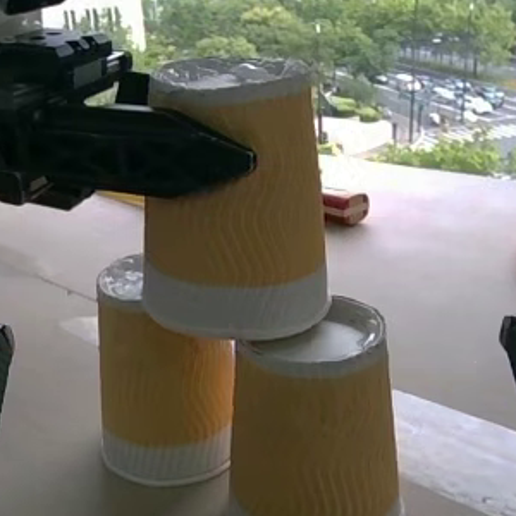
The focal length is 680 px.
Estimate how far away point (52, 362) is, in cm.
38.3
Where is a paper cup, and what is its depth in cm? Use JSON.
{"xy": [313, 501], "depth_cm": 22.8}
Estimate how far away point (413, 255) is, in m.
0.481
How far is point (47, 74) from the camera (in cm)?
24.0
